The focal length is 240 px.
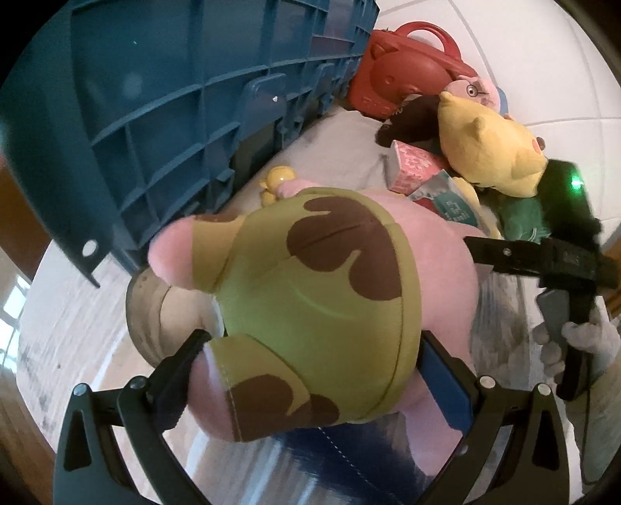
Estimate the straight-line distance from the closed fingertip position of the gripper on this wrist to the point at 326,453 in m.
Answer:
0.105

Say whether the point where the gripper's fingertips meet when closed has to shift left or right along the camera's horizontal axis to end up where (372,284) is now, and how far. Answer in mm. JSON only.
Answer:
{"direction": "right", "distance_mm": 23}

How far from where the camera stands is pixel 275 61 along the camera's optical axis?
0.113m

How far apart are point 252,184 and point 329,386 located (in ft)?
0.820

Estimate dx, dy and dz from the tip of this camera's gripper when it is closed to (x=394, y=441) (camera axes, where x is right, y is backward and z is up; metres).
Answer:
(0.068, -0.011, -0.107)

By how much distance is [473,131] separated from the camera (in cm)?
21.1

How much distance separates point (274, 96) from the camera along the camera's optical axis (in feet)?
0.435

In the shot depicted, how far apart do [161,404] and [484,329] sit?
292 millimetres

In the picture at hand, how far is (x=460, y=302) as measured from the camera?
4.24 inches

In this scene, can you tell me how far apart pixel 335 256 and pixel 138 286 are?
15.3 cm

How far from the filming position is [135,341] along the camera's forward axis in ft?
0.387

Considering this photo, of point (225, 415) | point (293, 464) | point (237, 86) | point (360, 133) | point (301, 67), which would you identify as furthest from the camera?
point (360, 133)

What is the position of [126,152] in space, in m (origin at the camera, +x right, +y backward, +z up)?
(-0.070, -0.064, 0.043)

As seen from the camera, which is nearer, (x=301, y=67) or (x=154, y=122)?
(x=154, y=122)

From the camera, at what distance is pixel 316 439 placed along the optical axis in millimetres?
140

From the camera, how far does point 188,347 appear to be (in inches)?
3.44

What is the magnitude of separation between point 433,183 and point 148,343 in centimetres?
32.7

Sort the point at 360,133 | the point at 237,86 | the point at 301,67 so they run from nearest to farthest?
the point at 237,86 < the point at 301,67 < the point at 360,133

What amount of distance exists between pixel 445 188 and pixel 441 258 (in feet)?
0.619

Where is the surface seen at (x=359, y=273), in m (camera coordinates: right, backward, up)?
(0.018, -0.086, -0.004)

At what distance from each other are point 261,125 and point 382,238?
0.118m

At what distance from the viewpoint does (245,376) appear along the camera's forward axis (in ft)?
0.234

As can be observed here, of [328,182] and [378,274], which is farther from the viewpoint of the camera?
[328,182]

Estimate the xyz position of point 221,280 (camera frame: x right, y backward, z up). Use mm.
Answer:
(-36, -94, -7)

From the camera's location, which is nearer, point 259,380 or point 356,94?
point 259,380

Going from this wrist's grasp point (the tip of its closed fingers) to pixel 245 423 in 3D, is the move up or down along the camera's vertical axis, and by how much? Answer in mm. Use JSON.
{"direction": "down", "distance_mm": 21}

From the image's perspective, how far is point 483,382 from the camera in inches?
2.41
